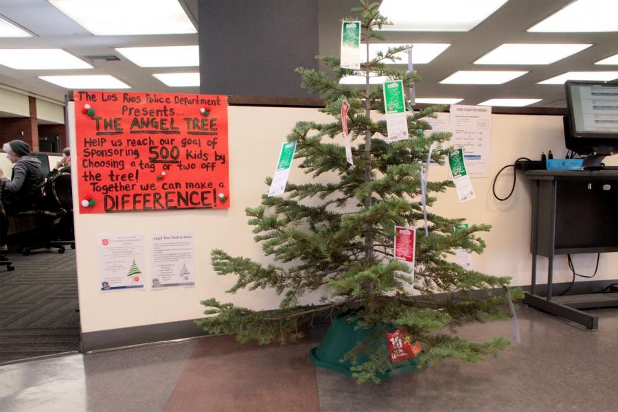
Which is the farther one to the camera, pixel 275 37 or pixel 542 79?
pixel 542 79

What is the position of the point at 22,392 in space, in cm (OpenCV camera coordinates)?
(-97, 63, 129)

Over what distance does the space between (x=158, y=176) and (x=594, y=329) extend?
2.03m

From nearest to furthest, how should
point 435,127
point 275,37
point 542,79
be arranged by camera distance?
point 435,127 < point 275,37 < point 542,79

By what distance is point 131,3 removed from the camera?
3535 millimetres

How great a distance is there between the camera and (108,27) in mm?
4199

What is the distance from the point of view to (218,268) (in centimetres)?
124

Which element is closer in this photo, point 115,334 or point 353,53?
point 353,53

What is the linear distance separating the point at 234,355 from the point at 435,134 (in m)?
1.12

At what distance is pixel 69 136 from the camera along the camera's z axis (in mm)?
1480

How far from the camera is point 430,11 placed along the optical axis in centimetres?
384

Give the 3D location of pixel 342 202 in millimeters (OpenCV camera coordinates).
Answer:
(126, -11, 1422)

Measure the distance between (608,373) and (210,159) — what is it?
66.9 inches

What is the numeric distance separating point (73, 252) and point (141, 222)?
10.8 ft

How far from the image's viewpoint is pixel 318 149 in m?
1.17

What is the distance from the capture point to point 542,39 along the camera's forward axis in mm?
4703

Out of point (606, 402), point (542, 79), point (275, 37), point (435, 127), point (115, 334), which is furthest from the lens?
point (542, 79)

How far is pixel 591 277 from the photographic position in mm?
2238

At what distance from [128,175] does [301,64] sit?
127 cm

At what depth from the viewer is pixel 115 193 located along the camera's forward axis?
1539 mm

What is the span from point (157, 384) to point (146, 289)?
1.42ft

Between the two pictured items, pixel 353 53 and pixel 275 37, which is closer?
pixel 353 53

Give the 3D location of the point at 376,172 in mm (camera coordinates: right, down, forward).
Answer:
(245, -120, 1384)
